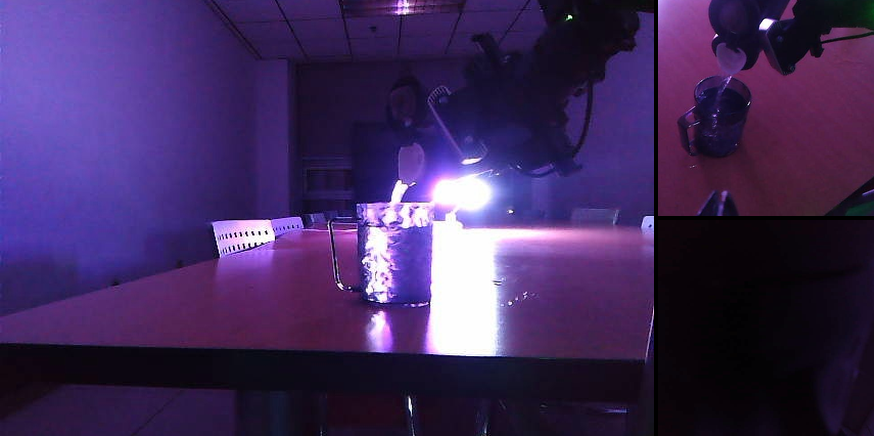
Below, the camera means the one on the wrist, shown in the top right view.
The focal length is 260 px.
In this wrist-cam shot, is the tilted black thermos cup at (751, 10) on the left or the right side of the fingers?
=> right
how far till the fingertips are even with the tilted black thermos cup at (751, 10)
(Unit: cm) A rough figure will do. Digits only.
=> 24
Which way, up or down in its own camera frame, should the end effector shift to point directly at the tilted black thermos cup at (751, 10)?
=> up
